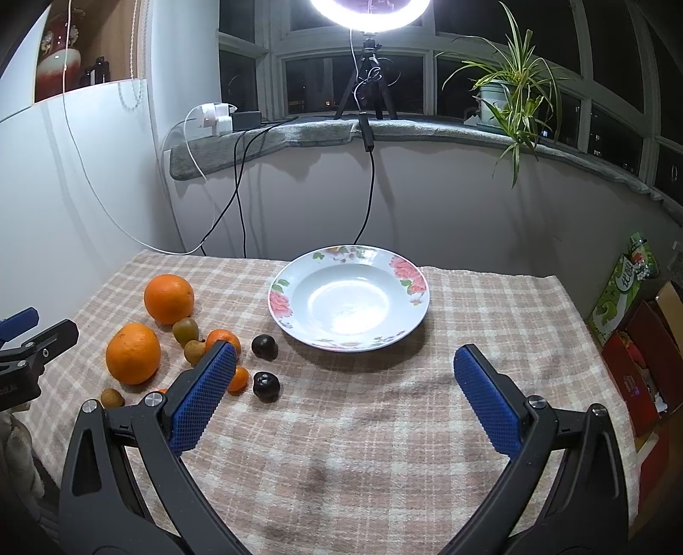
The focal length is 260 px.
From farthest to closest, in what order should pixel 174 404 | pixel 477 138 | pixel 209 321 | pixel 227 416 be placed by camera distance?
pixel 477 138, pixel 209 321, pixel 227 416, pixel 174 404

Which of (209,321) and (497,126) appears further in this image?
(497,126)

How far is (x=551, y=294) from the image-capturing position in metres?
0.295

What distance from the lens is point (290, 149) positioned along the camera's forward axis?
0.438m

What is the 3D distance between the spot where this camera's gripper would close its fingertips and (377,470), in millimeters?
115

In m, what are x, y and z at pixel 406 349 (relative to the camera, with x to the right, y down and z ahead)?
(0.064, 0.080, 0.251)

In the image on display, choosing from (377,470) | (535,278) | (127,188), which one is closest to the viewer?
(377,470)

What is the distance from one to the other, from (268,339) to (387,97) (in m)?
0.468

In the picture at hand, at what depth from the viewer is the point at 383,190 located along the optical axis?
0.458 metres

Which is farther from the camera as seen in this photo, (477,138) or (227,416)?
(477,138)

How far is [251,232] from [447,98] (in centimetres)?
96.6

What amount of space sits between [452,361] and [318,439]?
14.6 centimetres

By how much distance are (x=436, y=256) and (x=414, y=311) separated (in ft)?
0.955

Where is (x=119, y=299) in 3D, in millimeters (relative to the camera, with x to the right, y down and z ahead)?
(-375, 49, 320)

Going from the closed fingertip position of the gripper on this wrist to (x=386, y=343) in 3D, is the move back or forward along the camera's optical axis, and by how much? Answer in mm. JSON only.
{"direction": "forward", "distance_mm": 90}

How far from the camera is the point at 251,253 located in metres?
0.586

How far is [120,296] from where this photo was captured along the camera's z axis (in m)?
0.327

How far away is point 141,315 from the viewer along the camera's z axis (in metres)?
0.294

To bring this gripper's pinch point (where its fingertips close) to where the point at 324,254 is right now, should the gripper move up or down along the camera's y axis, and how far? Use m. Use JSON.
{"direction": "up", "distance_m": 0.058}

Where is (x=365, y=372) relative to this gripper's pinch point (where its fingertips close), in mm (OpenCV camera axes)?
(20, 59, 104)

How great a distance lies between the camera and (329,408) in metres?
0.202

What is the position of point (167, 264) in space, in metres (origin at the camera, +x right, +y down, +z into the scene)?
(-0.319, -0.009, 0.401)

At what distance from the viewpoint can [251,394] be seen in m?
0.213

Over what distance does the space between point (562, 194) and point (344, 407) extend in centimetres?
55.0

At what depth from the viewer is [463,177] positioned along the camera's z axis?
0.415m

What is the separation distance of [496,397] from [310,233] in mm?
491

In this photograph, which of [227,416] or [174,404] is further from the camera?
[227,416]
